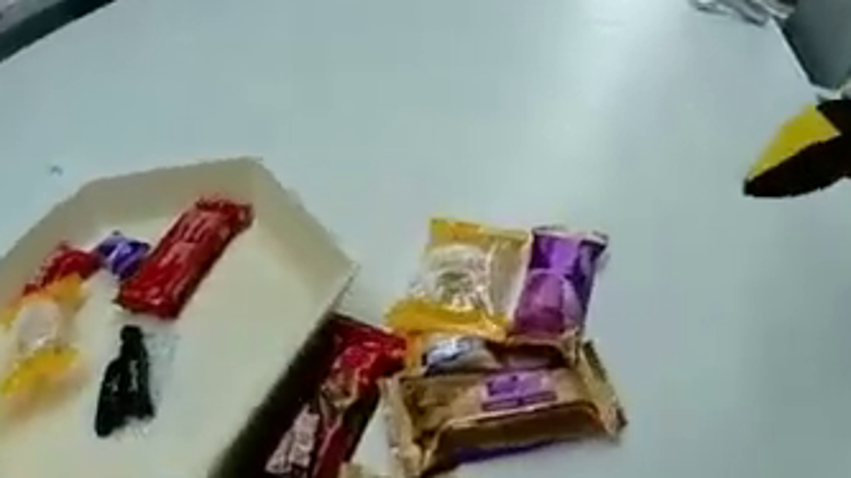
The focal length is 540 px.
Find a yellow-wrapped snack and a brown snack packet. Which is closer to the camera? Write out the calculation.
Yellow-wrapped snack: at (466, 285), depth ~ 22.5 cm
Brown snack packet: at (448, 417), depth ~ 18.4 cm
Comparison: 18.4 < 22.5
Closer: brown snack packet
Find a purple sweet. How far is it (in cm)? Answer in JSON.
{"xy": [555, 295], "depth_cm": 21.8}
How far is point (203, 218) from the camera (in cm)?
26.2
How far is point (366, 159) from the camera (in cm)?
32.9
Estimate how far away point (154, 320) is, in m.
0.229
